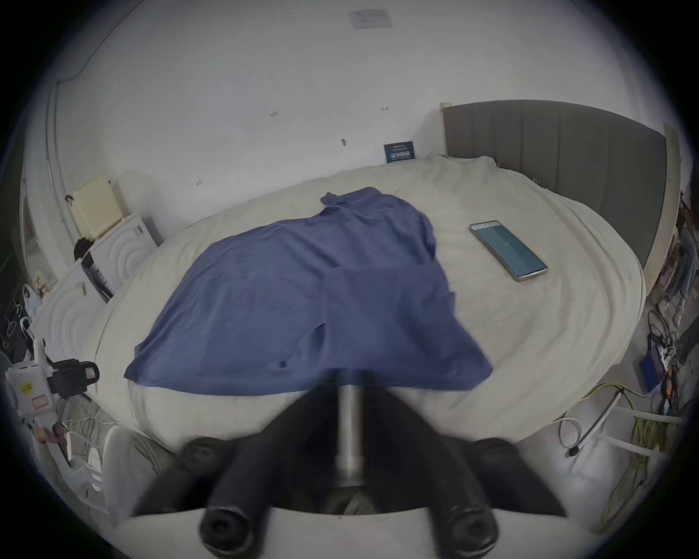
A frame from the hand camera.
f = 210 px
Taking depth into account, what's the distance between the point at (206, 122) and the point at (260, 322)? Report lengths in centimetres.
137.2 centimetres
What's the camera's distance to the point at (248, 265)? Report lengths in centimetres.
42.4 centimetres
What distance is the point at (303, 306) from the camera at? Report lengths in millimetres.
297 millimetres
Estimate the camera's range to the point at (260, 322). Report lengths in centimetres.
28.8 centimetres
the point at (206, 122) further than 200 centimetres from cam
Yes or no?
no
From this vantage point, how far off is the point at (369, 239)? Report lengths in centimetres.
38.0 centimetres
